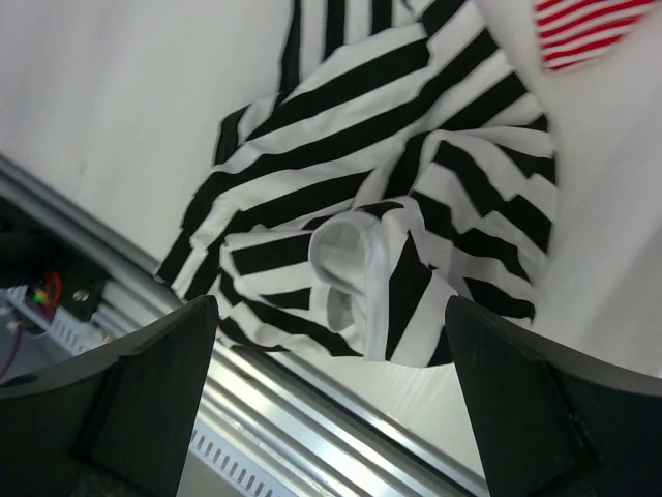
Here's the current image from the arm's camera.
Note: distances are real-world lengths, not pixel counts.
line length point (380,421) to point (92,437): 31.4 cm
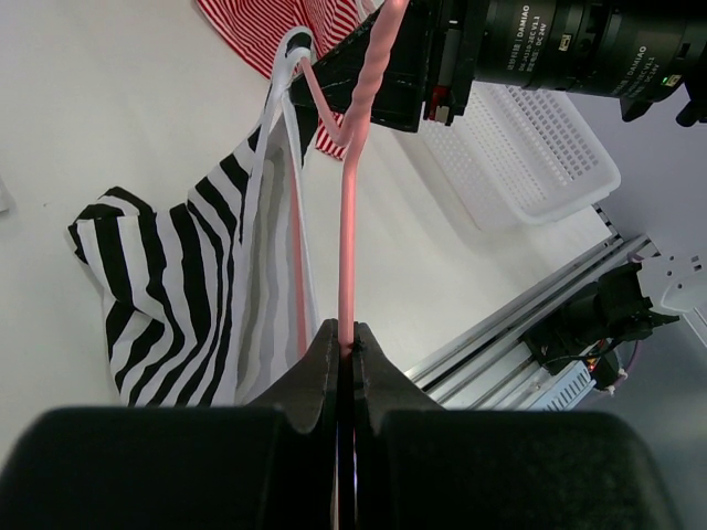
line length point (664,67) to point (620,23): 3.2 cm
